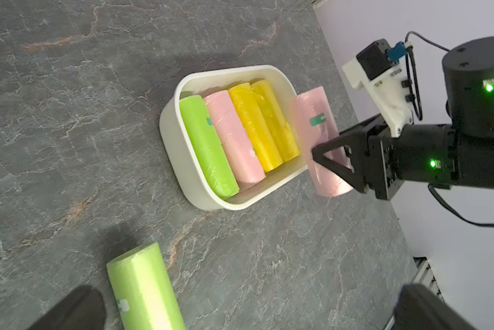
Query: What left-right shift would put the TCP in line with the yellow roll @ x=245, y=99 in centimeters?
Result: It's 0.3 centimetres right.
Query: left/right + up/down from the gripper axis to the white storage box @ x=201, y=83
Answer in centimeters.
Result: Go 5.3 centimetres left and 4.9 centimetres down.
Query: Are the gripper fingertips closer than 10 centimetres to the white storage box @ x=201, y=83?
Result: no
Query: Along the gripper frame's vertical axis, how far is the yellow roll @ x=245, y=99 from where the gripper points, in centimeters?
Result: The gripper should go 8.3 centimetres down.
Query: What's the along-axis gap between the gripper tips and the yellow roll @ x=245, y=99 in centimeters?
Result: Close to 34.8 centimetres.
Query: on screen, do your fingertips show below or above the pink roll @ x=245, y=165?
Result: In the picture, the fingertips are below the pink roll @ x=245, y=165.
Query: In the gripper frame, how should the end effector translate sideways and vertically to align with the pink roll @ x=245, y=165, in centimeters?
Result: Move the gripper 0.3 centimetres right and 14.1 centimetres down.
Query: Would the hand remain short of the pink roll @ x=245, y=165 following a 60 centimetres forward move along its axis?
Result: no
